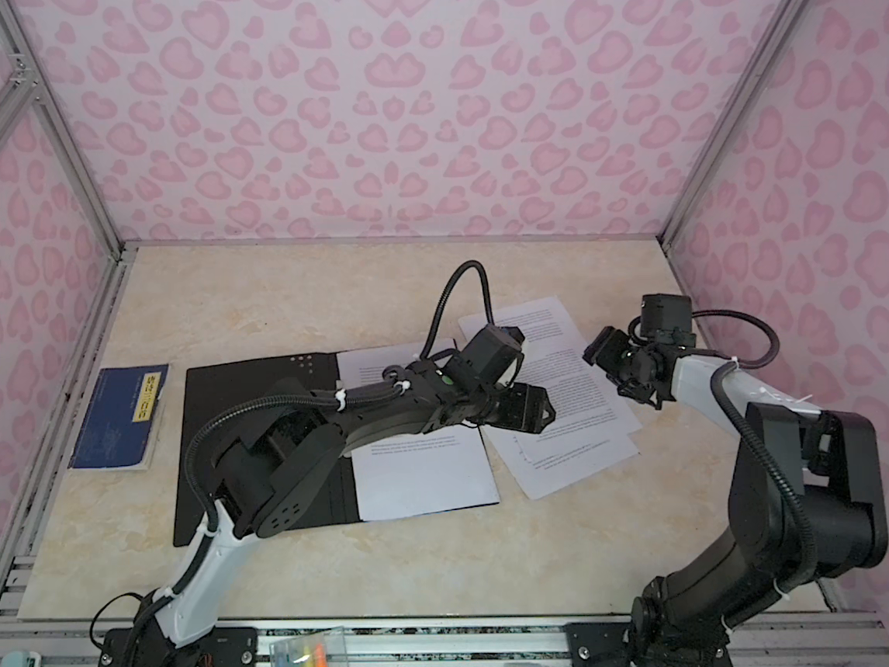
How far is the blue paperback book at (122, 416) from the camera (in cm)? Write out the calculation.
Opposite edges: (105, 467), (138, 366)
True size ≈ 17.6 cm
Apparent size = √((138 − 105)² + (467 − 366)²) = 106 px
Focal length ≈ 580 px
Distance = focal length × true size ÷ apparent size = 580 × 17.6 ÷ 106 = 96.3 cm
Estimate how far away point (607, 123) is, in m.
1.056
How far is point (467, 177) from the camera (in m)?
1.153
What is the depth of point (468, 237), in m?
1.263
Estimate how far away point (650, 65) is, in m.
0.978
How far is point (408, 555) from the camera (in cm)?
83.4
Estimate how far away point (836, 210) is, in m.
0.843
